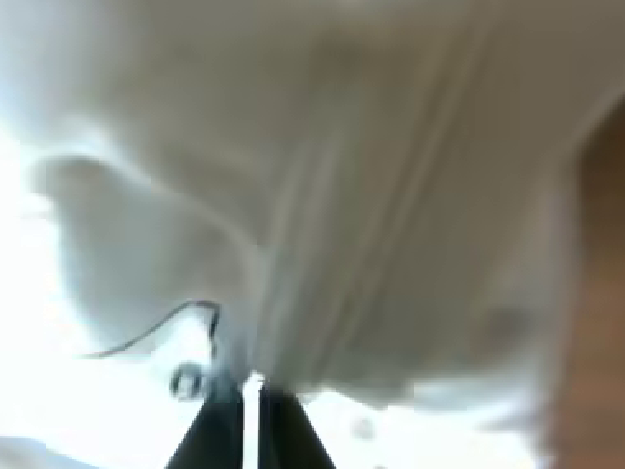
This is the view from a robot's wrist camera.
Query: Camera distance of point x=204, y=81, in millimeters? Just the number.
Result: 88
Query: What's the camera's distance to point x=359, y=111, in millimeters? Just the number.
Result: 90
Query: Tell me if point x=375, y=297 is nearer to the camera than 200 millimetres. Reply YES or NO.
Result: YES
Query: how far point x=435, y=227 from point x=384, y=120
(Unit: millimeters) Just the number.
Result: 22
